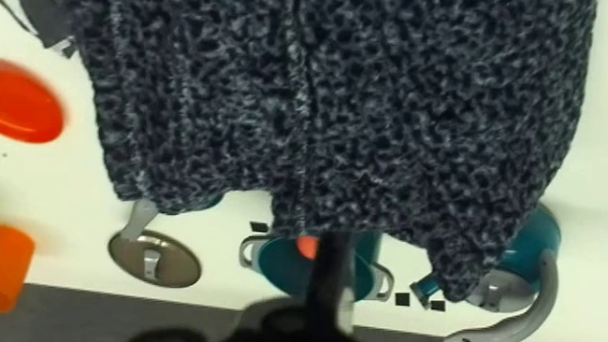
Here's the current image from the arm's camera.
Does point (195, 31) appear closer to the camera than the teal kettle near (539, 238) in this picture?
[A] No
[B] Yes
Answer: B
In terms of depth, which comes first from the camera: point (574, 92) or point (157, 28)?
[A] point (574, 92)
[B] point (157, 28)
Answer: A
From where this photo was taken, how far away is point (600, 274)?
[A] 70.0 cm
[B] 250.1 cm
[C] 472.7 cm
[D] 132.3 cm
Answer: A
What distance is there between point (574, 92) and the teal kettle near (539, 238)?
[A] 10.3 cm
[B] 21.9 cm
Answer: B
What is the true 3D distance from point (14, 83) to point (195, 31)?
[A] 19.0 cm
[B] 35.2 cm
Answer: B
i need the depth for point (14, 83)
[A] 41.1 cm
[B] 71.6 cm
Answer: B
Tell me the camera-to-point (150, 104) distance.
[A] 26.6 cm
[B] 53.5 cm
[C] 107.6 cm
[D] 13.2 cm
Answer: B
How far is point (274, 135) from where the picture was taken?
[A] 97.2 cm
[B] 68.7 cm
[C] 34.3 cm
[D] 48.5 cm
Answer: D
